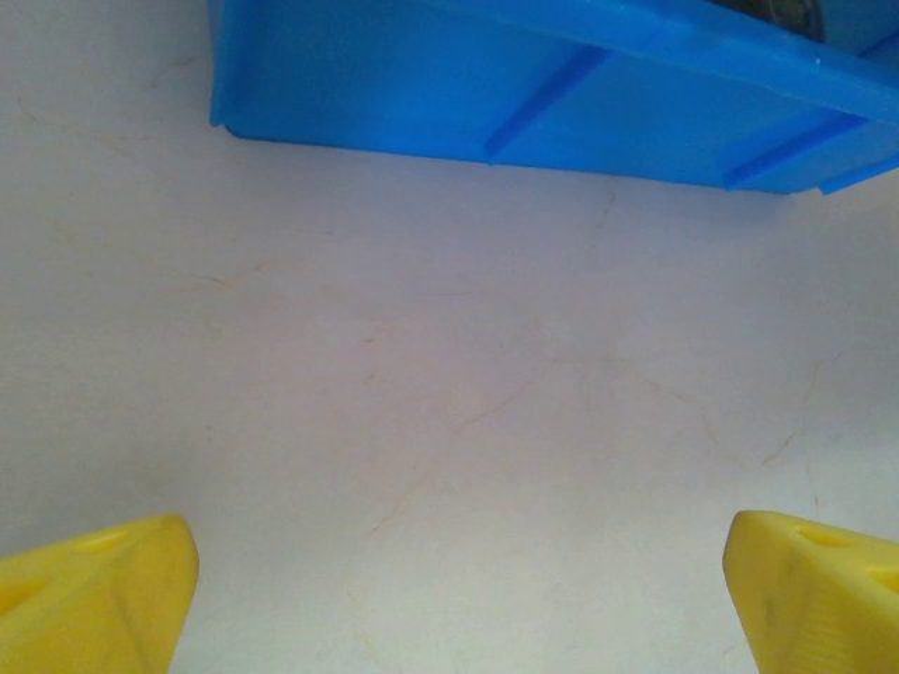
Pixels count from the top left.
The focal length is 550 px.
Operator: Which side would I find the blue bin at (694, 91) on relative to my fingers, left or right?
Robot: right
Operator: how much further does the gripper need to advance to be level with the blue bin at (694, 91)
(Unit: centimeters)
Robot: 13.5
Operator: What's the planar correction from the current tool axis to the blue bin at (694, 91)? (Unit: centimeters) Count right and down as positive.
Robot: [8.0, -6.6]
